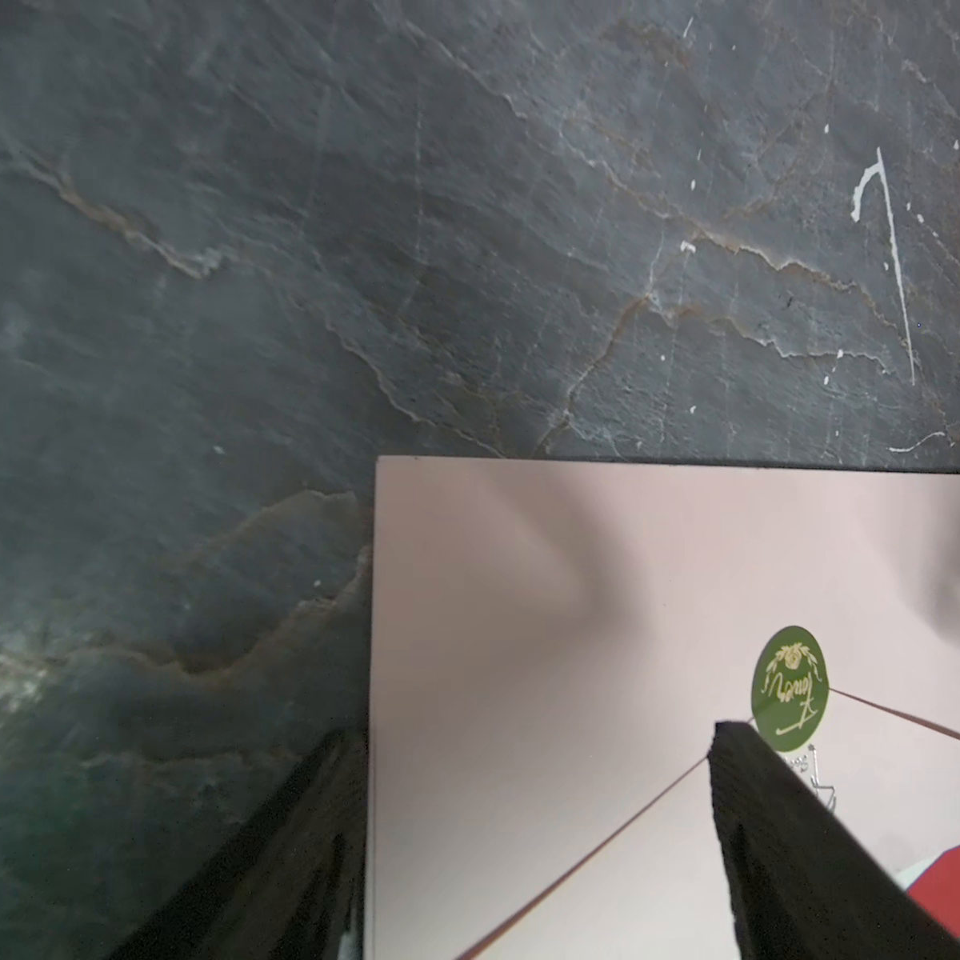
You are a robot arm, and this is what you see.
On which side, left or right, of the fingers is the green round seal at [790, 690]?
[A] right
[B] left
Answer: A
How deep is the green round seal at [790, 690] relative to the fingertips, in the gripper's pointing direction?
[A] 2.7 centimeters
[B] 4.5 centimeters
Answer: B
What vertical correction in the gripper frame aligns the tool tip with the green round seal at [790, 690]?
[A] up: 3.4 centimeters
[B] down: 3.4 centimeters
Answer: B
